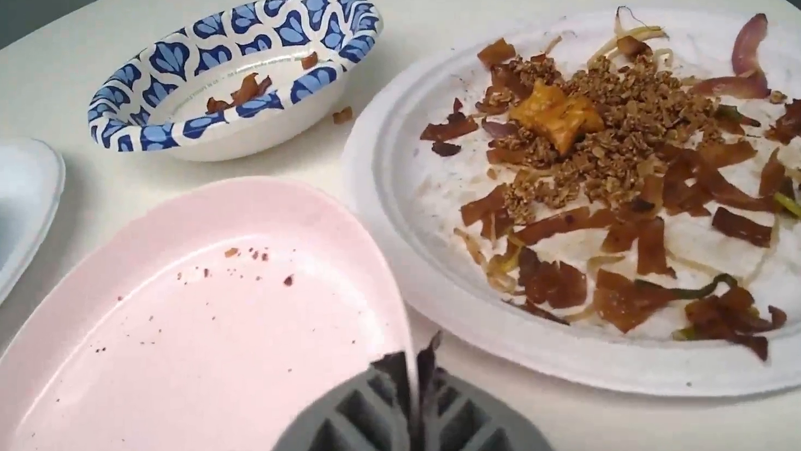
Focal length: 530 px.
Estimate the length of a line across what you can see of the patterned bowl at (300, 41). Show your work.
Physical size ≈ 16.2 cm
Opposite edges: (89, 130), (377, 36)
Apparent size = √((377 - 89)² + (130 - 36)²) = 303 px
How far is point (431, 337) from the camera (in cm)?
19.0
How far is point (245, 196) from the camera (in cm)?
20.1
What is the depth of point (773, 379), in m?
0.134
